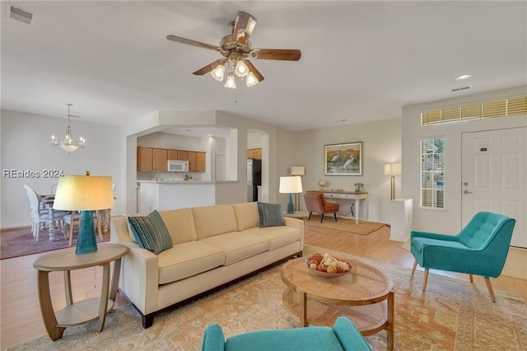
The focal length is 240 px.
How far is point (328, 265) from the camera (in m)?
1.978
